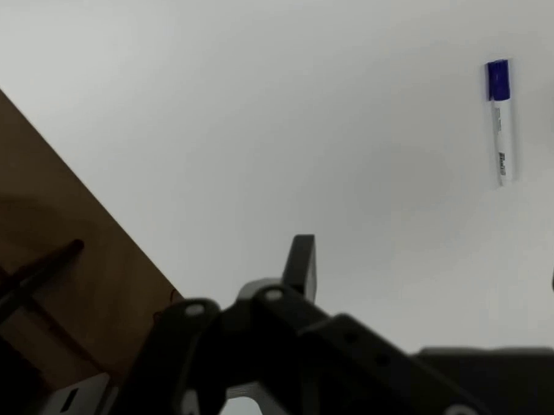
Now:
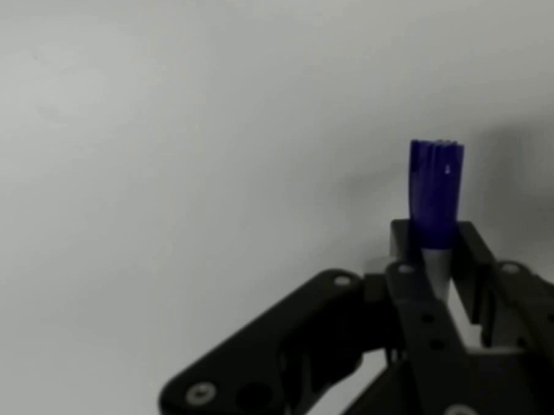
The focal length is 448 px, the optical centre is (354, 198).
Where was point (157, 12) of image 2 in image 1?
[377, 54]
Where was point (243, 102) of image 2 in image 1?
[412, 91]
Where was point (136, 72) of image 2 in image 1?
[365, 80]
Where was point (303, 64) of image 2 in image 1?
[440, 73]
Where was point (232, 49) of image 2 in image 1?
[409, 68]
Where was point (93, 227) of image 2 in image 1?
[334, 153]
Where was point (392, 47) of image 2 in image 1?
[478, 65]
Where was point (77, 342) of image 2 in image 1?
[317, 212]
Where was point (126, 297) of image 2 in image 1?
[345, 187]
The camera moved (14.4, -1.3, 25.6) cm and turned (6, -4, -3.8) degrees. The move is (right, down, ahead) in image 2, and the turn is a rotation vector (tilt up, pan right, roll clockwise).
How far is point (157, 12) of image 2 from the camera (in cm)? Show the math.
Same point in image 1: (377, 54)
Lens distortion: small
Without the rotation = (377, 54) rotated by (-6, 4, 3.8) degrees = (415, 106)
Disparity in x = 415 - 157 = 258 px
Pixels from centre = 415 - 354 = 61 px
Depth = (focal length * move right - pixels from centre * move ahead) / disparity = (448 * 14.4 - 61 * 25.6) / 258 = (6451.2 - 1561.6) / 258 = 4889.6 / 258 = 19.0 cm
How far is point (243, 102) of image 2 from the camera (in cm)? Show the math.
Same point in image 1: (412, 91)
Lens distortion: small
Without the rotation = (412, 91) rotated by (-6, 4, 3.8) degrees = (448, 144)
Disparity in x = 448 - 243 = 205 px
Pixels from centre = 448 - 354 = 94 px
Depth = (focal length * move right - pixels from centre * move ahead) / disparity = (448 * 14.4 - 94 * 25.6) / 205 = (6451.2 - 2406.4) / 205 = 4044.8 / 205 = 19.7 cm
